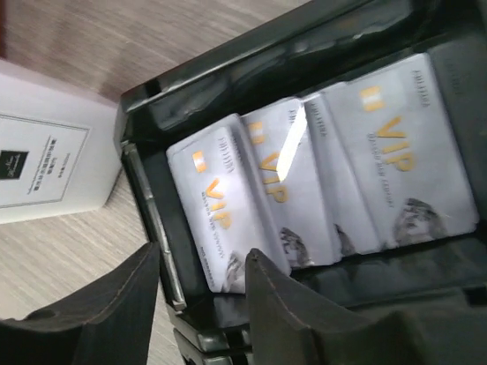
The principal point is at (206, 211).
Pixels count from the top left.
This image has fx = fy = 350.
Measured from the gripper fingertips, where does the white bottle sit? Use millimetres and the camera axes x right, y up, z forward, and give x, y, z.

(-82, 47, 6)

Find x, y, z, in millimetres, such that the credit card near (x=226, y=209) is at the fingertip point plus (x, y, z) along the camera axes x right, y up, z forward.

(14, 19, 43)

